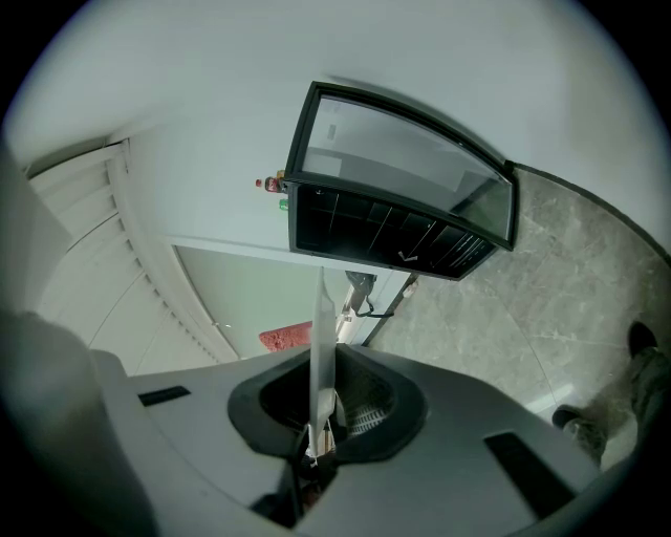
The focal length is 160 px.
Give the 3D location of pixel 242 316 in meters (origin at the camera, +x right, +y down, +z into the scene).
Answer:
(-1.347, 0.724, 2.098)

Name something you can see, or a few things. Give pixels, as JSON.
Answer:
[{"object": "watermelon slice", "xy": [287, 337]}, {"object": "plate", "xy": [321, 345]}]

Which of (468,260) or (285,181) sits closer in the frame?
(285,181)

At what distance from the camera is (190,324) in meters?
2.02

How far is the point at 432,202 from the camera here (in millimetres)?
520

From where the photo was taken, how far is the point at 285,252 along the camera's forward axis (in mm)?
1246

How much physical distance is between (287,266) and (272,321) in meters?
1.14

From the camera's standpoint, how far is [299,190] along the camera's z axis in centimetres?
53.0

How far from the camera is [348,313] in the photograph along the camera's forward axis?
6.252 ft

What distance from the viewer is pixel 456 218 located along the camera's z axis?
51.0 cm

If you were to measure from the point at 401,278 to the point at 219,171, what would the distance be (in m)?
1.67

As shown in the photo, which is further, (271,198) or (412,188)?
(271,198)

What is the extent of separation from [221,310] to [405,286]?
2.51 metres

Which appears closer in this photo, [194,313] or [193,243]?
[193,243]

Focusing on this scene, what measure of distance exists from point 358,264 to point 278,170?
911 millimetres

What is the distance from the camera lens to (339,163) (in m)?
0.47

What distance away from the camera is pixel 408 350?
135.2cm

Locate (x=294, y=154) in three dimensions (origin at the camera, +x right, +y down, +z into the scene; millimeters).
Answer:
(-124, -348, 423)
